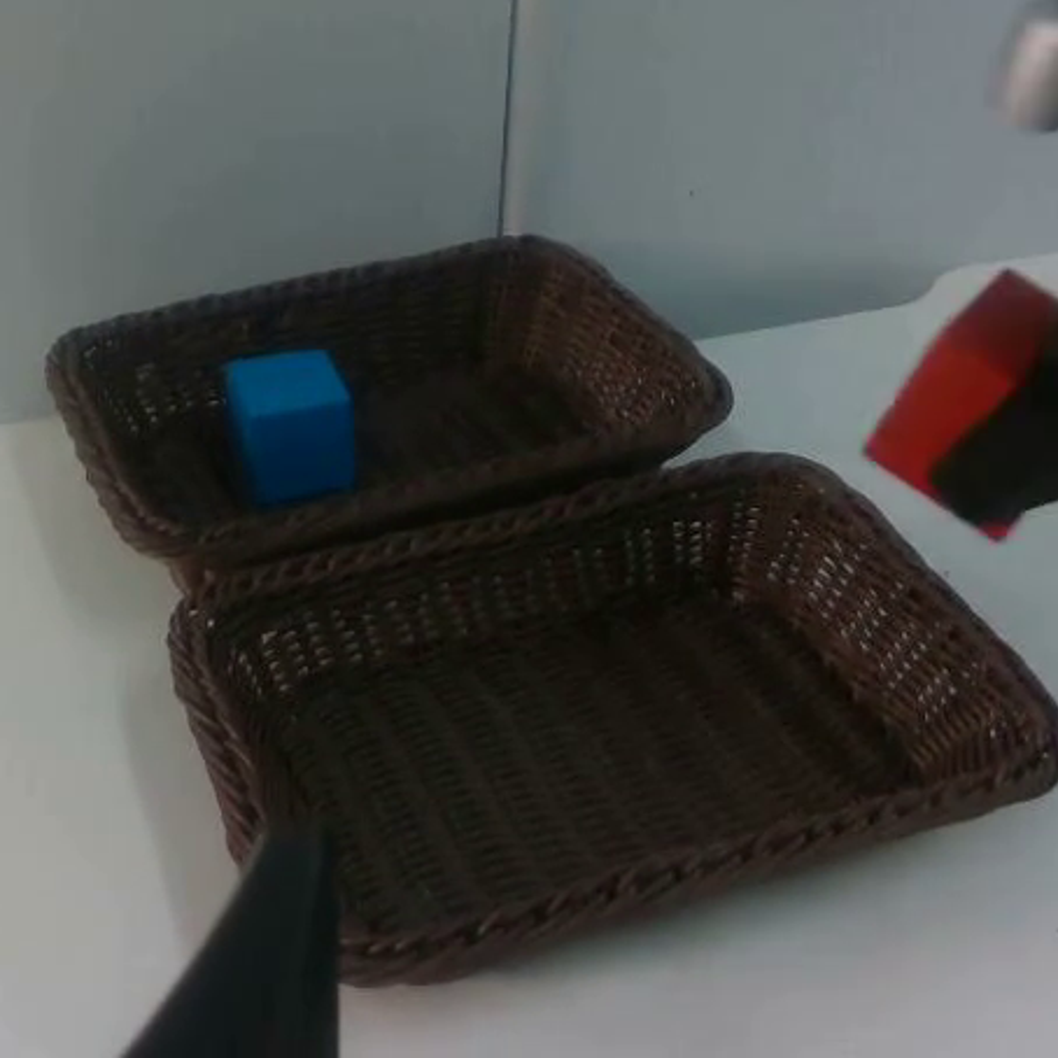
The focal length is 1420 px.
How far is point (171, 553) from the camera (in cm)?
57.4
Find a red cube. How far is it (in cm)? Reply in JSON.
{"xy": [956, 397], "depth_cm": 40.7}
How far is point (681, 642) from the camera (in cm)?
60.8
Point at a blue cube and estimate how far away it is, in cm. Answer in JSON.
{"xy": [290, 427], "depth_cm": 65.2}
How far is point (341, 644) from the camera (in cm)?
58.5
